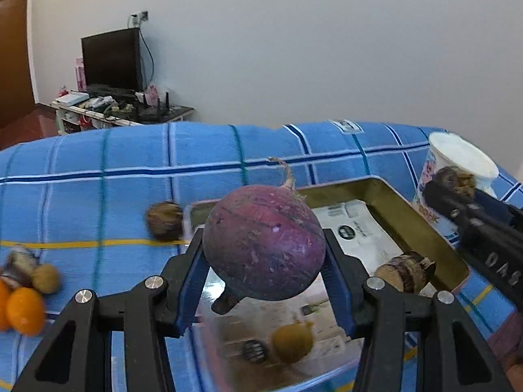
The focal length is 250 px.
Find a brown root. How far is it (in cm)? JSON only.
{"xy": [165, 219], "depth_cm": 20.9}
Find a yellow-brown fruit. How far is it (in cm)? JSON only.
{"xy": [292, 341], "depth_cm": 12.5}
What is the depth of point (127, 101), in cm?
144.7
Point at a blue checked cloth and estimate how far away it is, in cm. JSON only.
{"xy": [98, 199], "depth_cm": 21.9}
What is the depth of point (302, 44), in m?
1.061
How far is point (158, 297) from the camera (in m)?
0.068
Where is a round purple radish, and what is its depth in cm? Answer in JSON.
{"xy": [264, 244], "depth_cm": 8.1}
